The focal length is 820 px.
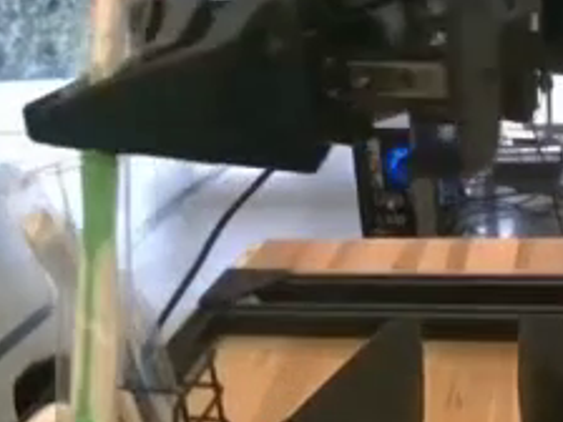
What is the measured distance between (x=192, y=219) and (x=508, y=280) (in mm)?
2832

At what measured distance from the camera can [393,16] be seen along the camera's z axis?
9.84 inches

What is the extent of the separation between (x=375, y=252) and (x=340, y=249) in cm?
3.6

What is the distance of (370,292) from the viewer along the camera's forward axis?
0.66 meters

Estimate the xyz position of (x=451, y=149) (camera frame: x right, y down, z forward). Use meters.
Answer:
(0.050, -0.018, 0.235)

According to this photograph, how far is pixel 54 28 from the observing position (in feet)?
17.30

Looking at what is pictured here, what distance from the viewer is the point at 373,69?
0.25 metres

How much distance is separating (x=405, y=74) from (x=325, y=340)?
0.40m

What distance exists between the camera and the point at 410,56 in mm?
246

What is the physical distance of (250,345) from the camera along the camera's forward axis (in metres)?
0.64

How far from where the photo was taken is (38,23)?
5.28 metres

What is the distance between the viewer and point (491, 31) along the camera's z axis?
226 millimetres

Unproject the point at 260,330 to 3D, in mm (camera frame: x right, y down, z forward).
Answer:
(-14, 93, 649)

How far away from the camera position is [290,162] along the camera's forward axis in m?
0.27

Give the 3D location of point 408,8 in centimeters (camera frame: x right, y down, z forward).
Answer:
(4.0, -6.2, 24.8)
